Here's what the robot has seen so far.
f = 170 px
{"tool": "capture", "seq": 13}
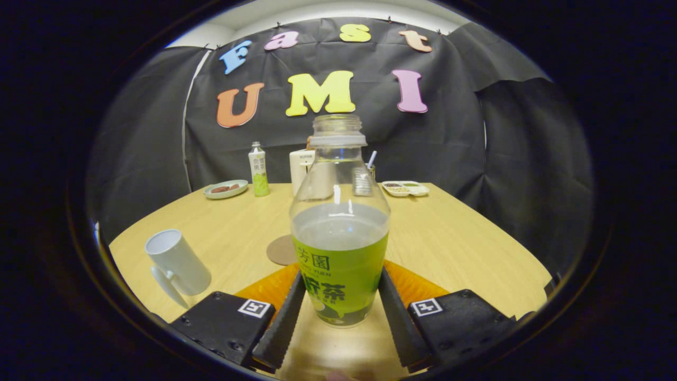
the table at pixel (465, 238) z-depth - 26 cm
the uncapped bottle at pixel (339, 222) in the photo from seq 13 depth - 9 cm
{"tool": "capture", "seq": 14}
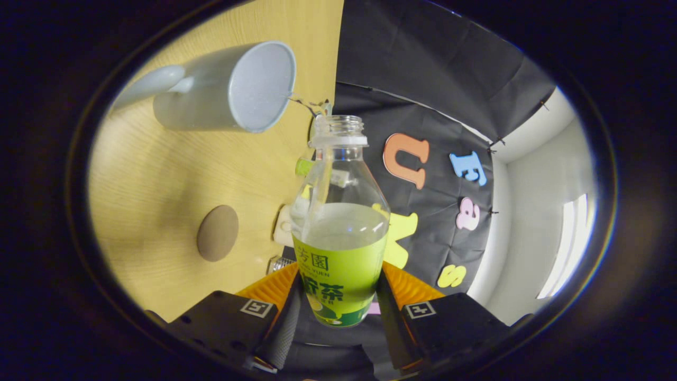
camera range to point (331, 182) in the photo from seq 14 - 9 cm
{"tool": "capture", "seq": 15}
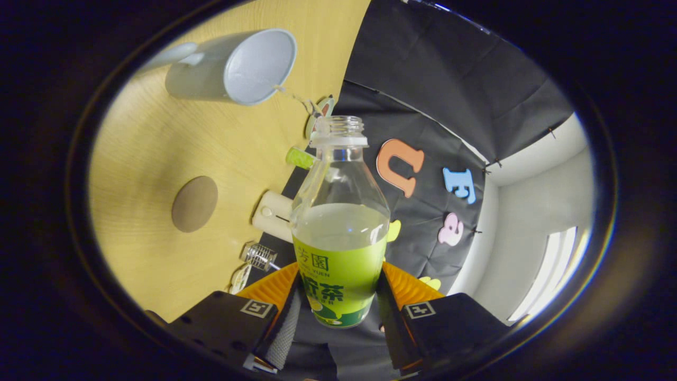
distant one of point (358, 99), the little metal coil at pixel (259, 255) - Point (358, 99)
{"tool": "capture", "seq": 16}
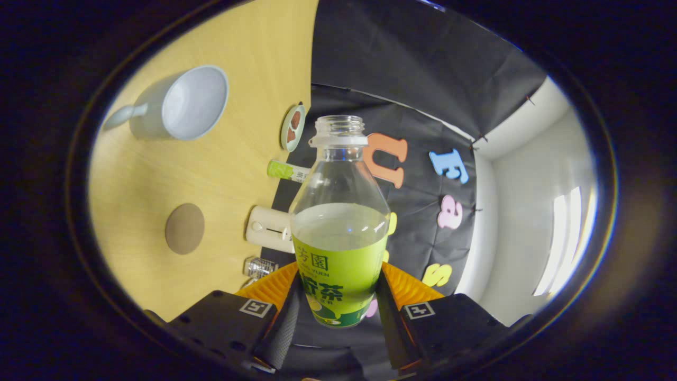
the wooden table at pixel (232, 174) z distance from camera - 37 cm
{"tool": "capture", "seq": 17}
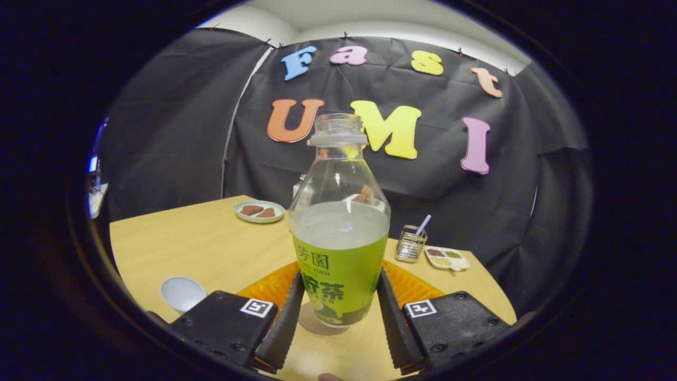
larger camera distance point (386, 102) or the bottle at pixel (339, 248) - Point (386, 102)
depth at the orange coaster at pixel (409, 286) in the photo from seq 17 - 10 cm
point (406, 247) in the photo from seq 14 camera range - 80 cm
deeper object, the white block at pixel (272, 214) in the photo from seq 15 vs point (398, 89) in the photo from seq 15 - Point (398, 89) in the photo from seq 15
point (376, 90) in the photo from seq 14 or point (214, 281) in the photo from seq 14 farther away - Point (376, 90) in the photo from seq 14
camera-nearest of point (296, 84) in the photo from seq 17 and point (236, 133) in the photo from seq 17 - Point (296, 84) in the photo from seq 17
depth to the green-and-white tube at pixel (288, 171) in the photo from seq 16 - 53 cm
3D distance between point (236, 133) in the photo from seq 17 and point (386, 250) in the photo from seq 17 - 115 cm
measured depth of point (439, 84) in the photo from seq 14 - 70 cm
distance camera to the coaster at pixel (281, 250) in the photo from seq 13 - 25 cm
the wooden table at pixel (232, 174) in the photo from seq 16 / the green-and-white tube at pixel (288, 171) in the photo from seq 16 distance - 19 cm
